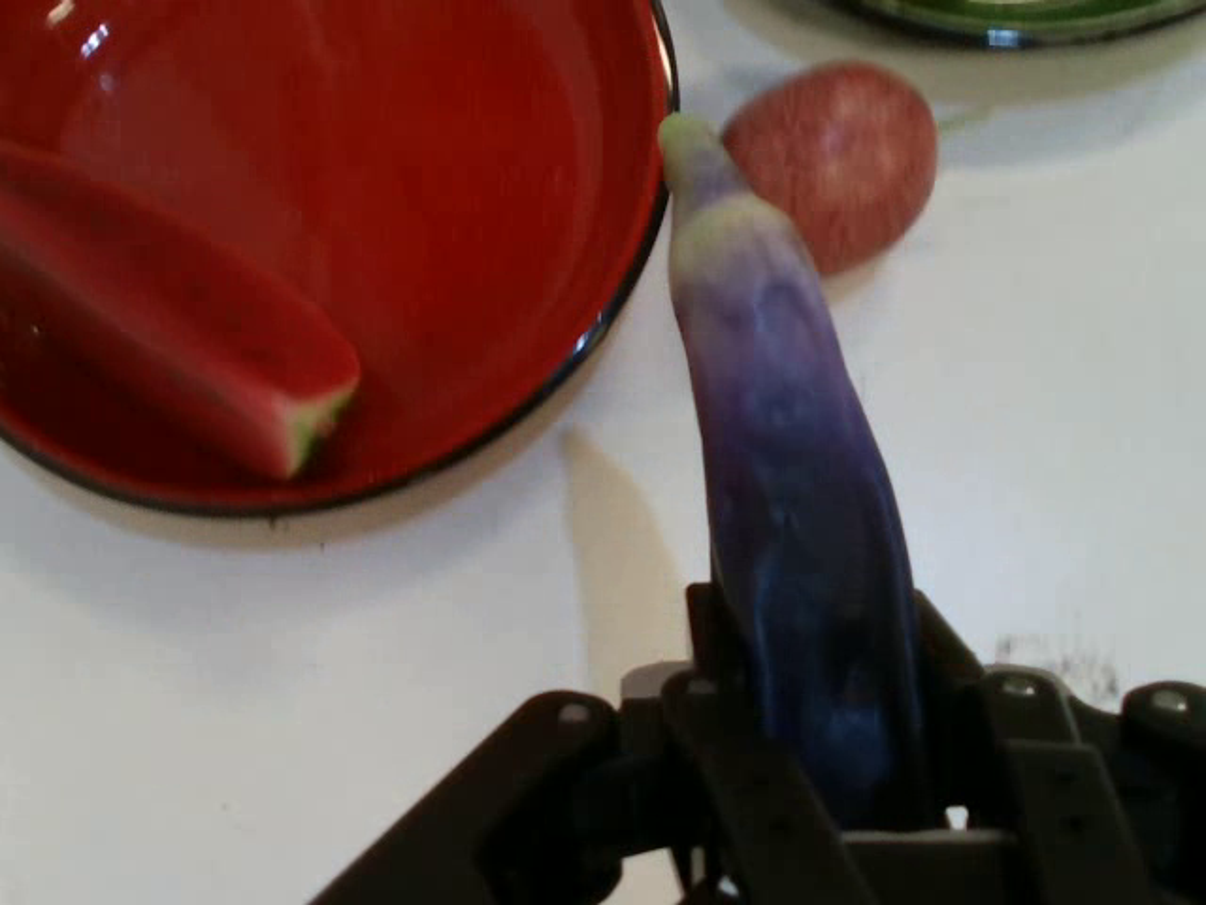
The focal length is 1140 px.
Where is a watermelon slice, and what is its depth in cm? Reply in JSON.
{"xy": [185, 325], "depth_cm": 29.8}
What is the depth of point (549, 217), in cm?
36.8
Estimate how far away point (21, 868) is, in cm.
33.7
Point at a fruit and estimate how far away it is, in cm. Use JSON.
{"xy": [835, 146], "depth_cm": 31.2}
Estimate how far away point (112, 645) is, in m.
0.350
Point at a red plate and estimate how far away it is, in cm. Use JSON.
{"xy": [441, 164], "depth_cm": 37.6}
